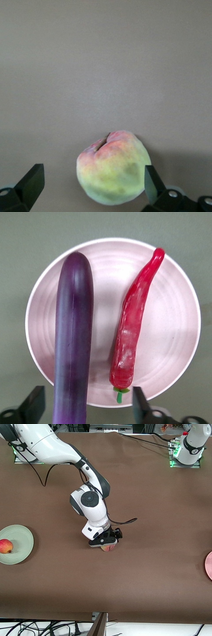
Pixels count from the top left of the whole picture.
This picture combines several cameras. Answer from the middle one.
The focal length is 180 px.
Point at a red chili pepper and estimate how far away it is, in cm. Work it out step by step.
Position in the image: (132, 328)
Edge pixels: (115, 390), (148, 262)
Size in pixels = √((148 − 115)² + (390 − 262)²) = 132 px
True size ≈ 15.1 cm
Distance = focal length × true size / size in pixels = 180 × 15.1 / 132 = 20.6 cm
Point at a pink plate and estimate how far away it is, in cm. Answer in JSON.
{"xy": [172, 328], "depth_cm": 21.8}
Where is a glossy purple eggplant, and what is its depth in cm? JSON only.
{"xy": [72, 341], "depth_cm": 16.5}
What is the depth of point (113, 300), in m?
0.216
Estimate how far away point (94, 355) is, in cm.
23.2
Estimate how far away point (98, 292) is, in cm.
21.3
